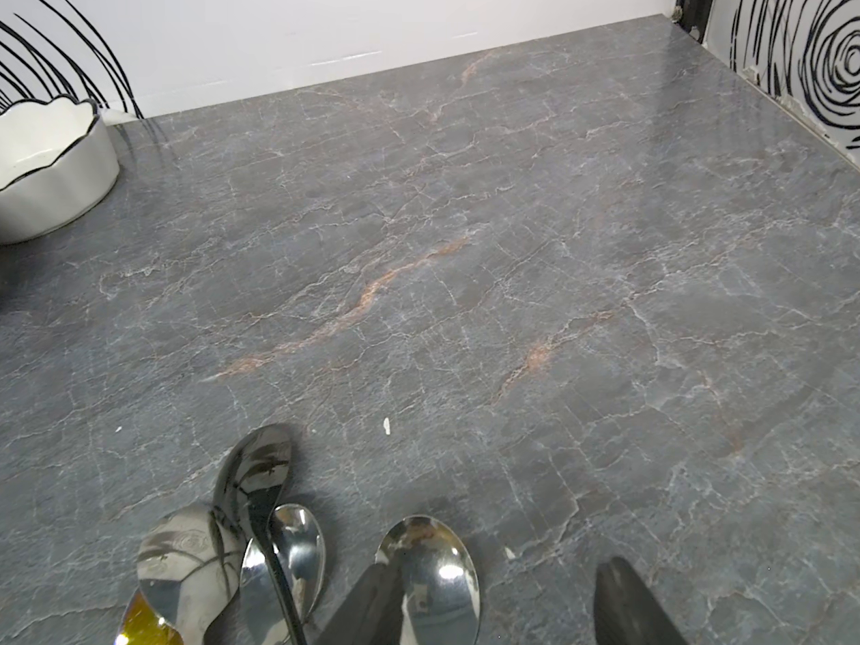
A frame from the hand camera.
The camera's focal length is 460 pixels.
[request] In this picture, the lone spoon at [433, 594] is left of the gripper or right?
[reply] left
[request] How far must you still advance to be level with the lone spoon at [433, 594]?
[reply] roughly 53 mm
[request] Before grasping, in my camera's picture, do I need to go up or down to point straight at the lone spoon at [433, 594]?
[reply] down
